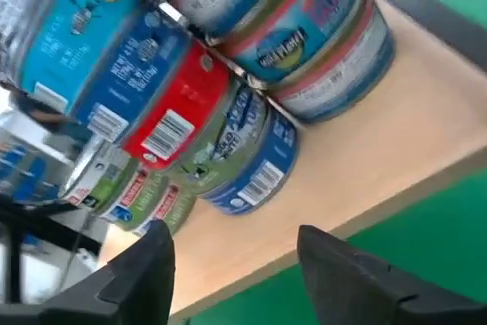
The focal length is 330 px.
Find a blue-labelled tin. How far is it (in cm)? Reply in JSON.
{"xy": [141, 61], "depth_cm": 16.6}
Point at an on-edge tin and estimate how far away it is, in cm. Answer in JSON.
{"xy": [224, 148], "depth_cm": 19.4}
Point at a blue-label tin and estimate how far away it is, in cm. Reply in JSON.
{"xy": [84, 24], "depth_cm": 15.5}
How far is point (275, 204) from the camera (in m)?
0.212
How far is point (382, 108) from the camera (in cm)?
18.3
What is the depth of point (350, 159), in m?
0.182
